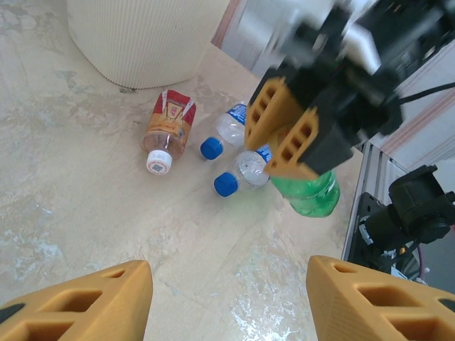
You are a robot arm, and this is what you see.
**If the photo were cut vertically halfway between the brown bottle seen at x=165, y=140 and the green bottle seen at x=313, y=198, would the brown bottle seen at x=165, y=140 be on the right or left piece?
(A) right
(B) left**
B

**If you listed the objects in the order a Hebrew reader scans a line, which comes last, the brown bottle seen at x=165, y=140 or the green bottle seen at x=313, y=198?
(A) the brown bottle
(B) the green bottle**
A

